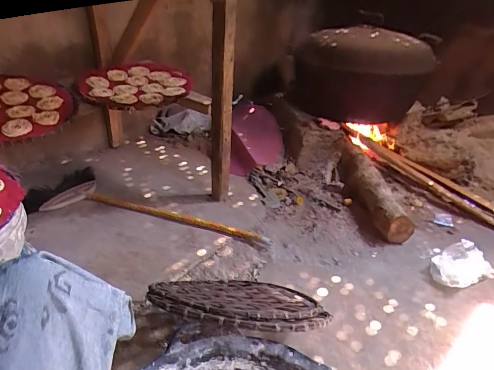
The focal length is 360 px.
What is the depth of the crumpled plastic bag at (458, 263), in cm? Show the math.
Edges: (432, 279), (482, 252)
Real size ≈ 14.6 cm
Size in the image = √((482 - 432)² + (279 - 252)²) = 57 px
Distance from the camera = focal length · real size / size in the image = 360 · 14.6 / 57 = 92.2 cm
